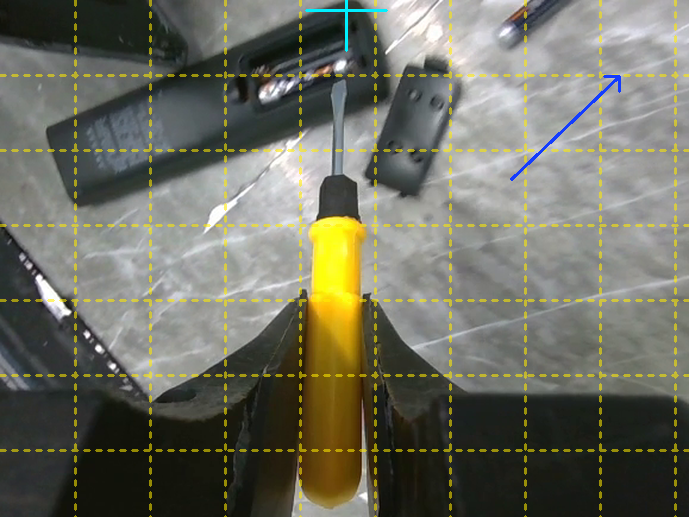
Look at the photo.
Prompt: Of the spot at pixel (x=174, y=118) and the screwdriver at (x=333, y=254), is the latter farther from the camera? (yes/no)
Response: no

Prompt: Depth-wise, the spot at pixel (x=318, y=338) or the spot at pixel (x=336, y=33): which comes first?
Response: spot at pixel (x=318, y=338)

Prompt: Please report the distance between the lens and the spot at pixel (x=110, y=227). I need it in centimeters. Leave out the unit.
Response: 26.9

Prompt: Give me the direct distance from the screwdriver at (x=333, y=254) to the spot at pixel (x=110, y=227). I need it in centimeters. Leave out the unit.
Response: 18.3

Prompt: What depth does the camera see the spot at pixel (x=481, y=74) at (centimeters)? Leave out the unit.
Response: 20.8

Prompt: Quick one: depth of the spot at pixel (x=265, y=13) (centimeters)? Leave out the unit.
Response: 22.4

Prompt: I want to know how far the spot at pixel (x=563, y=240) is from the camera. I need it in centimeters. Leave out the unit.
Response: 21.4

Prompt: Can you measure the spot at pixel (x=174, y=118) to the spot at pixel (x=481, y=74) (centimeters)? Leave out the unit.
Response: 14.7

